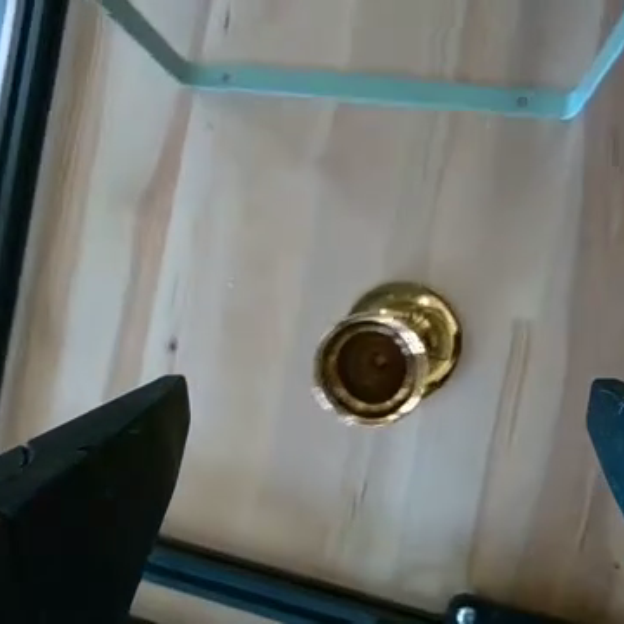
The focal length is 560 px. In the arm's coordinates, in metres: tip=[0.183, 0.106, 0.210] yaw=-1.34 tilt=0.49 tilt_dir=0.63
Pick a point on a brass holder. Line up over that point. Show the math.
Brass holder: at (390, 349)
Going straight down, the gripper lands at: (417, 400)
Error right in the image: about -0.009 m
Error up in the image: about 0.015 m
Image right, in the arm's axes = (cos(yaw), sin(yaw)) = (cos(-1.34), sin(-1.34)) = (0.229, -0.973)
Image up, in the arm's axes = (-sin(yaw), cos(yaw)) = (0.973, 0.229)
Move = error right * image right + error up * image up = -0.009 * (0.229, -0.973) + 0.015 * (0.973, 0.229) = (0.013, 0.012) m
New position = tip + move = (0.183, 0.106) + (0.013, 0.012) = (0.196, 0.118) m
Length of the move = sqrt(0.013^2 + 0.012^2) = 0.018 m
Lined up already (within 0.02 m)? 0.018 < 0.02, so yes
